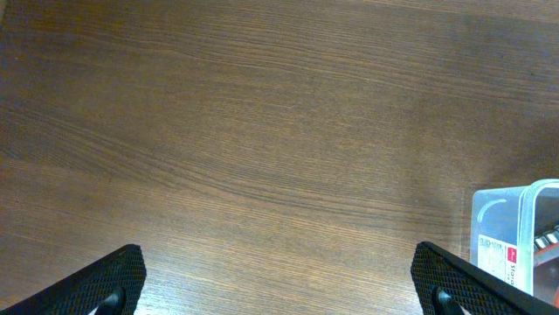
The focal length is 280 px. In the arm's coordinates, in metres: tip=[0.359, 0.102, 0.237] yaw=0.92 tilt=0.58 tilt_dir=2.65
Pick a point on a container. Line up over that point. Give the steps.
Container: at (515, 211)
Spot straight below the gripper: (299, 210)
Gap right in the image ~ 0.186 m
Gap up in the image ~ 0.008 m
Image right, in the arm's axes = (cos(yaw), sin(yaw)) = (cos(0.92), sin(0.92)) = (0.606, 0.796)
Image up, in the arm's axes = (-sin(yaw), cos(yaw)) = (-0.796, 0.606)
Move = gap right * image right + gap up * image up = 0.186 * (0.606, 0.796) + 0.008 * (-0.796, 0.606) = (0.106, 0.153) m
Goal = tip + move = (0.359, 0.102) + (0.106, 0.153) = (0.465, 0.255) m
Distance to move = sqrt(0.106**2 + 0.153**2) = 0.186 m
Lined up before the move (within 0.02 m)? 0.186 >= 0.02, so no
